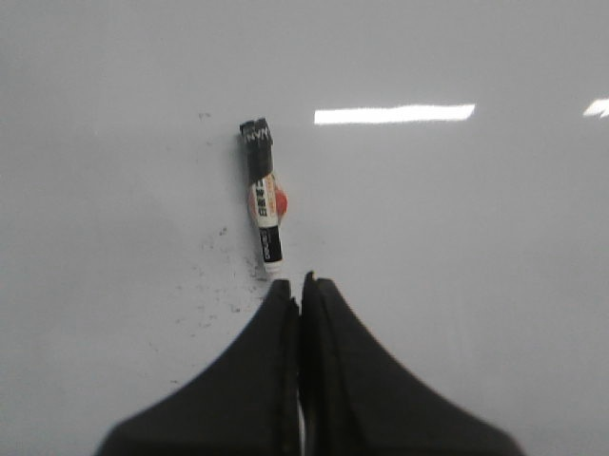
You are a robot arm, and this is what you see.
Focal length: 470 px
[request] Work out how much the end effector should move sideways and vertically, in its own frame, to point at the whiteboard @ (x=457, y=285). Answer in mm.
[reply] right by 126, down by 118
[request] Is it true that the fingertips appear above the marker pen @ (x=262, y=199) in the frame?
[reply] no
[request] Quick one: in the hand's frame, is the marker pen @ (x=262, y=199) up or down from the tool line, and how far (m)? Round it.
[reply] down by 0.04
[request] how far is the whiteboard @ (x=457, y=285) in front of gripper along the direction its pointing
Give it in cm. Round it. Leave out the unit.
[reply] 23
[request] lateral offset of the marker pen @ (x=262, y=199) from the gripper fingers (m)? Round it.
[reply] left by 0.03
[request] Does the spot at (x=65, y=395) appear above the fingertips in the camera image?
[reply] no
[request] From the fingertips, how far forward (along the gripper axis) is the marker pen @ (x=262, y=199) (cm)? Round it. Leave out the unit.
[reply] 22
